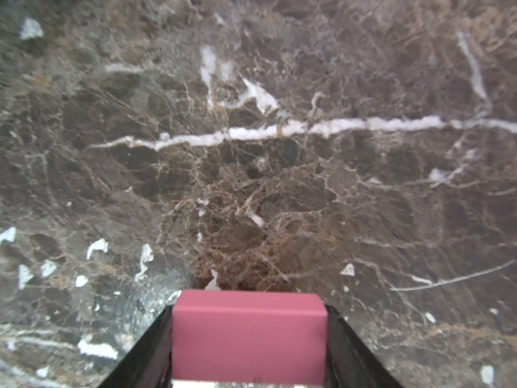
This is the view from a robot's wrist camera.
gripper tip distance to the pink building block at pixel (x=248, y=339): 0.4 in
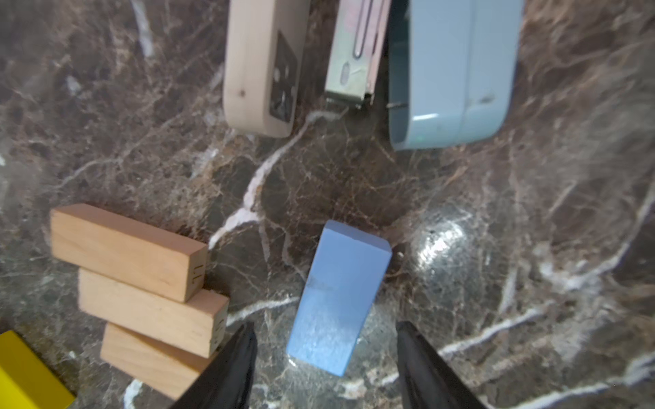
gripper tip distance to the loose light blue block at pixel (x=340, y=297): 0.6 in
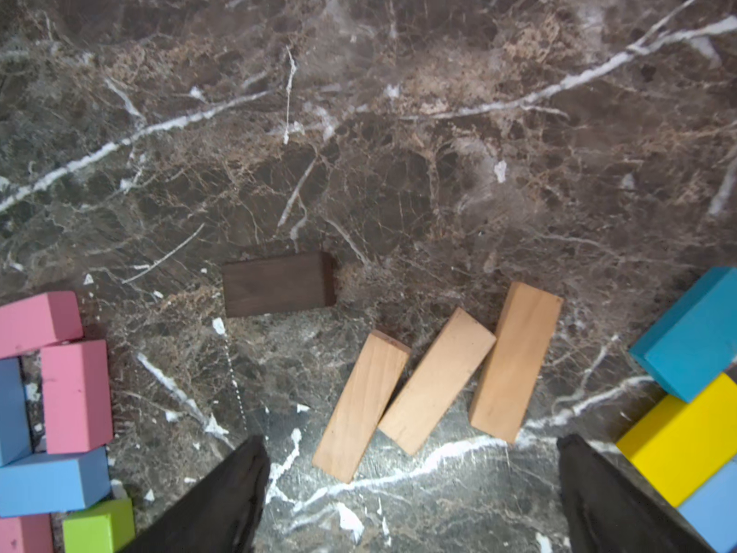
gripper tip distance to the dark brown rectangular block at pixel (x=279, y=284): 4.6 in
